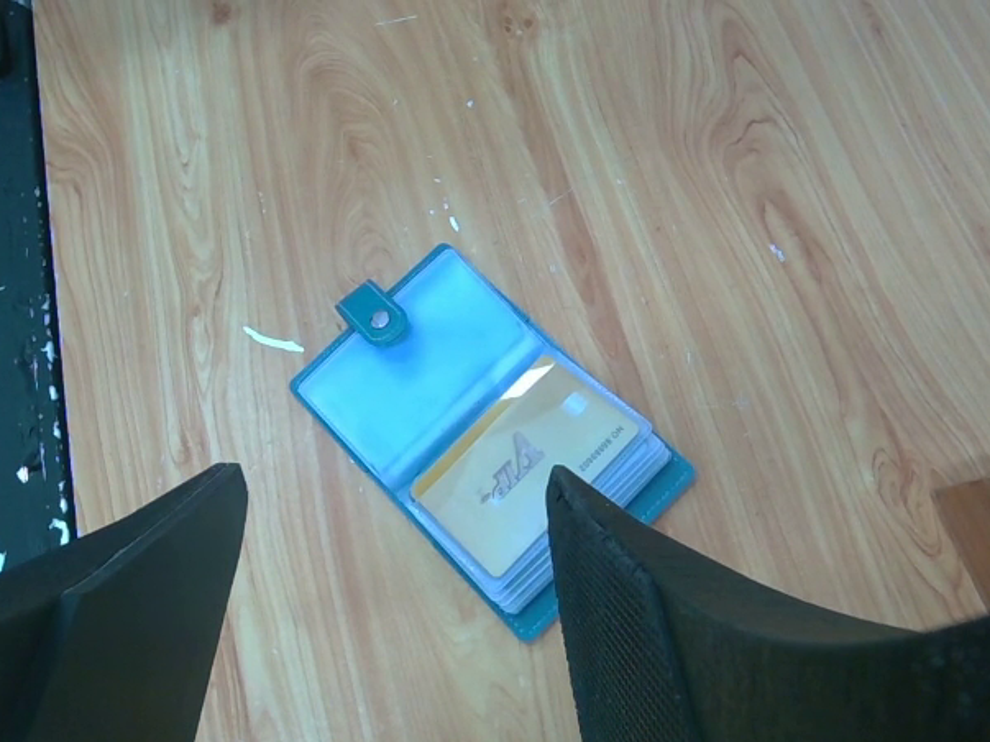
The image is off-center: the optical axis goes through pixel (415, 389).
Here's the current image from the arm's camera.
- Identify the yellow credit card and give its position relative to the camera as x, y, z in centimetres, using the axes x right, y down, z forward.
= (5.8, 1.5, 29.9)
